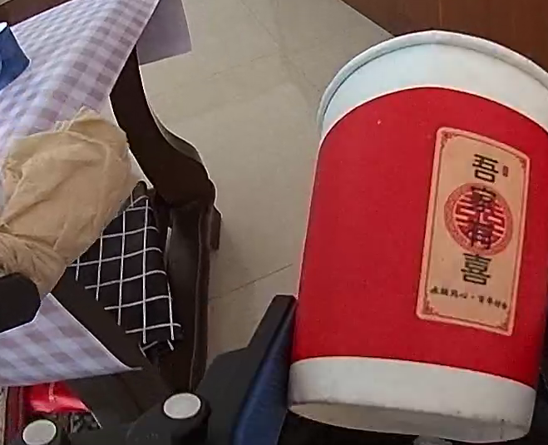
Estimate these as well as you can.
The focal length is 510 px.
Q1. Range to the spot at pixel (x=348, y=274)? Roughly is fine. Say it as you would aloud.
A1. ten centimetres

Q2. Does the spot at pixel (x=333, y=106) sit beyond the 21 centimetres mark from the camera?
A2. no

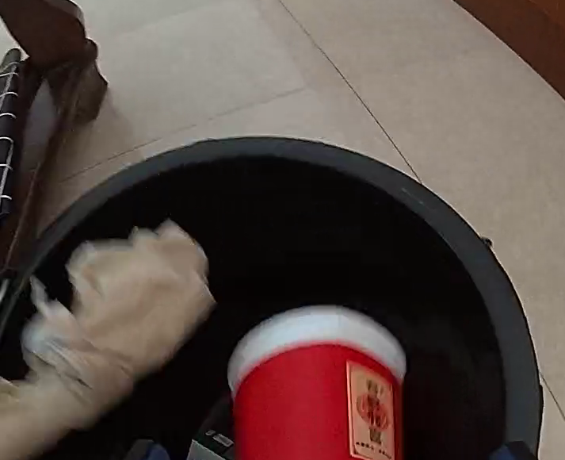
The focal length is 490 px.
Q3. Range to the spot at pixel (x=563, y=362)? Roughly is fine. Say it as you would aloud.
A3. thirty-nine centimetres

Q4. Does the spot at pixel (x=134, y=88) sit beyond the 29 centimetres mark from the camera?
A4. yes

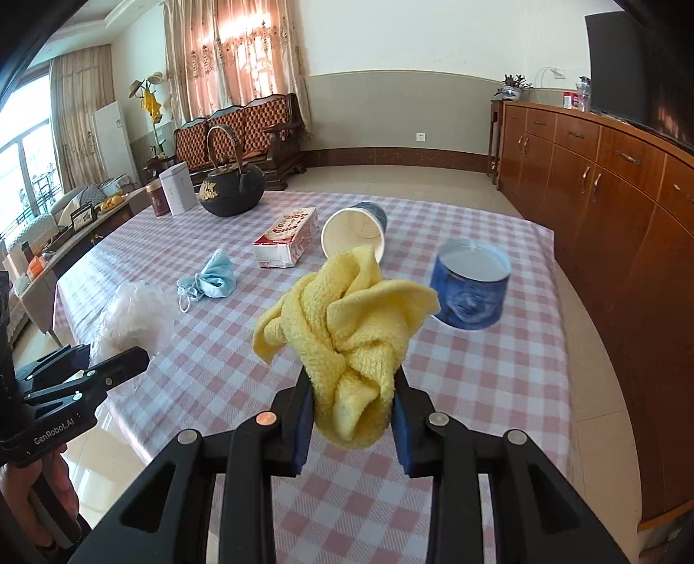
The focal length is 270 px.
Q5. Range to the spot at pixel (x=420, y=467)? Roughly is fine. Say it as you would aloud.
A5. six centimetres

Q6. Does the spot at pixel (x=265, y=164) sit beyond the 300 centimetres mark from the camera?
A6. no

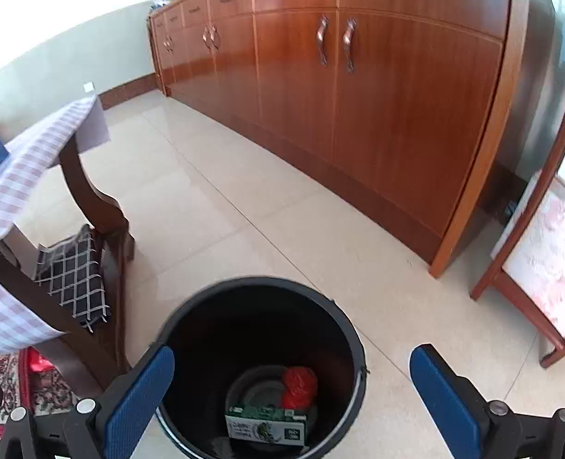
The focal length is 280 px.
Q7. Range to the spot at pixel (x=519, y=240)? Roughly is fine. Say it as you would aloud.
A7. forty-five centimetres

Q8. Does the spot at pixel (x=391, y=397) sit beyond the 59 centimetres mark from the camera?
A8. no

